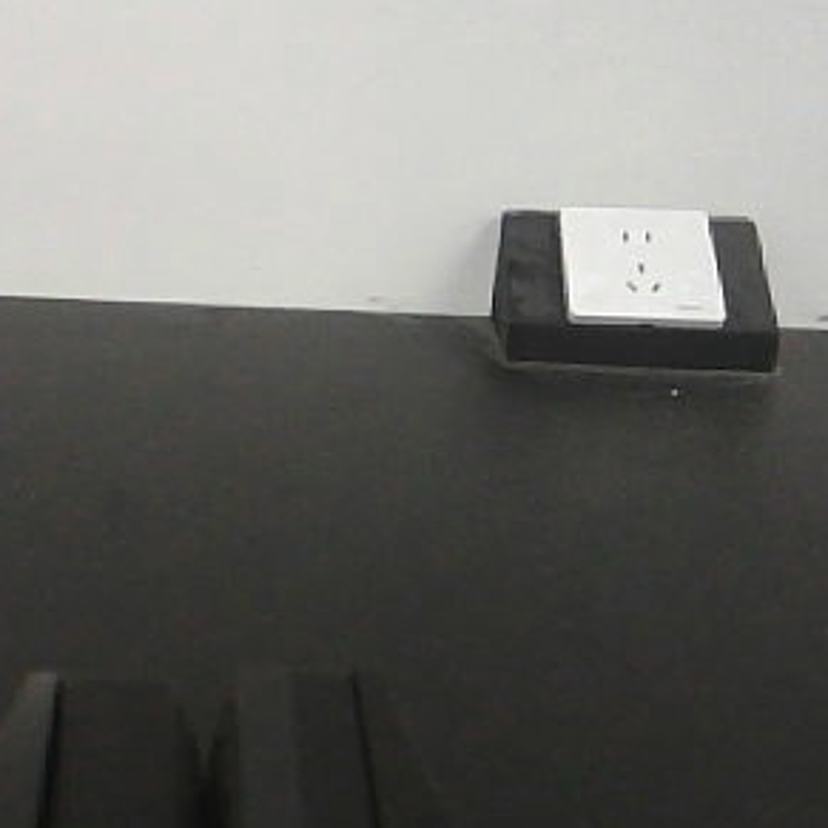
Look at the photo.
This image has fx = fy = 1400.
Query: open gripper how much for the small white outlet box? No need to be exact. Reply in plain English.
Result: The true width of the small white outlet box is 8 centimetres.
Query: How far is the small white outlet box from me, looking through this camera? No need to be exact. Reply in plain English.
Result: From the viewpoint of this photo, the small white outlet box is 79 centimetres away.
